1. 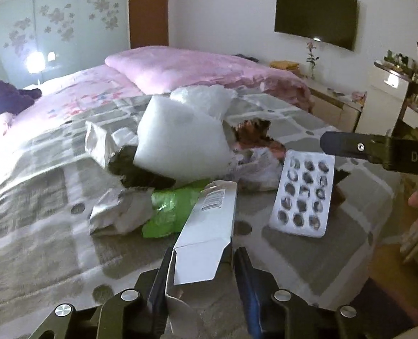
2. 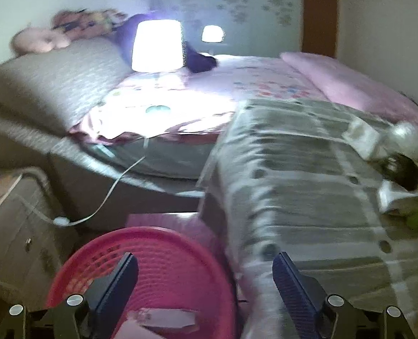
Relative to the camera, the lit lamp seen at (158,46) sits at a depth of 0.642 m.
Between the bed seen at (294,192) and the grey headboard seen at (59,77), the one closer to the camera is the bed.
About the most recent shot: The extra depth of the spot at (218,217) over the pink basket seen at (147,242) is 0.121 m.
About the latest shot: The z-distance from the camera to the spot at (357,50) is 2.711 m.
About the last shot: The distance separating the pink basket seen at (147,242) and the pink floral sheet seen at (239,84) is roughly 1.035 m.
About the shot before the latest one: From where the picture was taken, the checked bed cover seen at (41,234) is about 0.161 m away.
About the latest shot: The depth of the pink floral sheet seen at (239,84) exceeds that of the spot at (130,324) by 0.898 m.
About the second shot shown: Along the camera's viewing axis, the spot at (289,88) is 1.074 m out.
